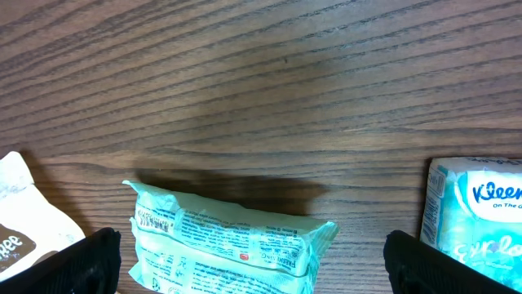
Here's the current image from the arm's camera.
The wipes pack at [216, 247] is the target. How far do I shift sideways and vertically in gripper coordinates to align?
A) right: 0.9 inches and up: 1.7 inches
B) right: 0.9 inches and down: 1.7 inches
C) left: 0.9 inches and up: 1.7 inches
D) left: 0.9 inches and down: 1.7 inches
D
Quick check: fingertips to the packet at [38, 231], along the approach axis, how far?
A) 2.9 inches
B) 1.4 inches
A
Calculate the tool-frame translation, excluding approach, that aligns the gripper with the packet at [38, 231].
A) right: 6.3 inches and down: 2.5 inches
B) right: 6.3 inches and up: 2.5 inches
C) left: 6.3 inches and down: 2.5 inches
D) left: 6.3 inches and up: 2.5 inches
C
